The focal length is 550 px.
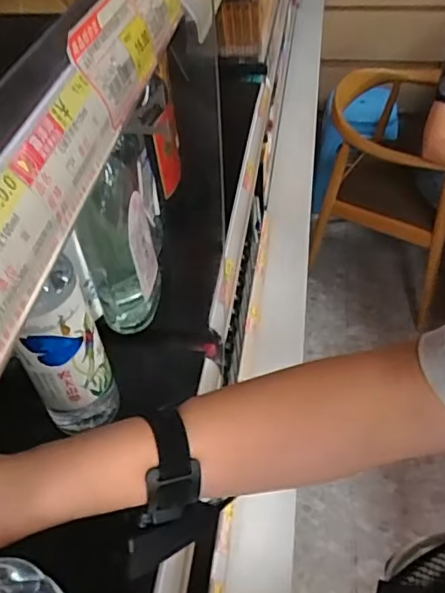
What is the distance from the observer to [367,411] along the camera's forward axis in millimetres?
395

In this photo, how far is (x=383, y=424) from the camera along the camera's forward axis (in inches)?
15.54

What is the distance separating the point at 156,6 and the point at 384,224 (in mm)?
1492

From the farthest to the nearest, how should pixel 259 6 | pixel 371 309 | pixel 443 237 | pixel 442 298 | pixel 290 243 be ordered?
pixel 371 309 → pixel 442 298 → pixel 443 237 → pixel 290 243 → pixel 259 6

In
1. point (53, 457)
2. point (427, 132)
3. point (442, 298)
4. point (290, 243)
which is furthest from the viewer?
point (442, 298)

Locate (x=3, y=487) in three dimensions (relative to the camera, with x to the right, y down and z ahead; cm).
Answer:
(-12.2, 10.6, 31.2)

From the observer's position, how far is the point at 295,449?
0.39m

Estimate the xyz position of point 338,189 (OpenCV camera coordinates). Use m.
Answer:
(0.358, -0.332, 1.662)

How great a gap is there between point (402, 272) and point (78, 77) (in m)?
1.80

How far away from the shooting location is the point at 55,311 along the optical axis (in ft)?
1.27

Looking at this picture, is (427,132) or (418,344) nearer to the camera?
(418,344)

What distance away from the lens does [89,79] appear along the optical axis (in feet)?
0.67

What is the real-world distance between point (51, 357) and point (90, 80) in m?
0.26

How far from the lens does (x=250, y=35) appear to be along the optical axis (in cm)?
98.8

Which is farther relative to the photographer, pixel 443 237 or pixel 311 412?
pixel 443 237

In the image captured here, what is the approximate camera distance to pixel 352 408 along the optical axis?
39.6cm

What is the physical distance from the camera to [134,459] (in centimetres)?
34.6

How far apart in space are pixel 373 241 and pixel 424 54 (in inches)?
27.02

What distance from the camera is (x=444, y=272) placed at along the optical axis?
1.69 meters

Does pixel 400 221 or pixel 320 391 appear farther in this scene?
pixel 400 221

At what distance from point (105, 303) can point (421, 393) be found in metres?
0.32

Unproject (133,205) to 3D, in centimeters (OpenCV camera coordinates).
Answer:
(-8.5, -8.7, 51.8)

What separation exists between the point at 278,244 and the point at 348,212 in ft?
2.45
